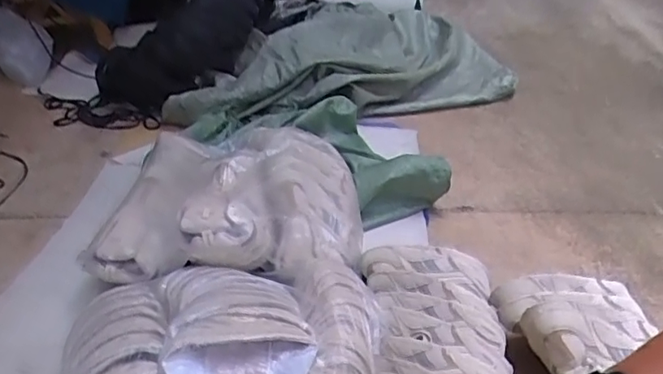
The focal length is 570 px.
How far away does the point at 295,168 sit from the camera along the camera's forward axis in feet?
3.556

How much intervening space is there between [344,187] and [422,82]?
833 mm

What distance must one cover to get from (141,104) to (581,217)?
4.039ft

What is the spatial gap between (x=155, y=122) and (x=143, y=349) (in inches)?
39.97

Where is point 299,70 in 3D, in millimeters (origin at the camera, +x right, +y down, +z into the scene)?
(-91, -331, 1624)

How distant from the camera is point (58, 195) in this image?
1.471 meters

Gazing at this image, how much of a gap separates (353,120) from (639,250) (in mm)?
774

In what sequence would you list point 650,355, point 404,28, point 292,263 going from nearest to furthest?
point 650,355 → point 292,263 → point 404,28

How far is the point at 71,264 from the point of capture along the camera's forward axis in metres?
1.091

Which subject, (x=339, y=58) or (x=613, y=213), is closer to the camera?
(x=613, y=213)

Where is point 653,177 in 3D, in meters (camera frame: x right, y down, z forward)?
(0.792, -0.023, 1.404)

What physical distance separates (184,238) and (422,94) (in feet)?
3.460

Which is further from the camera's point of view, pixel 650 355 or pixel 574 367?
pixel 574 367

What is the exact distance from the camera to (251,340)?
724 millimetres

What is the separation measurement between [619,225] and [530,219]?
186 mm

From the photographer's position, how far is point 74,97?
5.793ft

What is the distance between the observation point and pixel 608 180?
1.400 metres

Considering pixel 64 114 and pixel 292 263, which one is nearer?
pixel 292 263

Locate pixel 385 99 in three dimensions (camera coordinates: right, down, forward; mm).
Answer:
(165, -266, 1743)

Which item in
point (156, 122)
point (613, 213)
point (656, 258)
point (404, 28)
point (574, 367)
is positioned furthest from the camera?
point (404, 28)

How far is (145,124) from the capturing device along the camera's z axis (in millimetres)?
1645

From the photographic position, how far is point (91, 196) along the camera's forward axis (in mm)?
1297

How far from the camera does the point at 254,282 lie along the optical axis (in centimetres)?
87.8
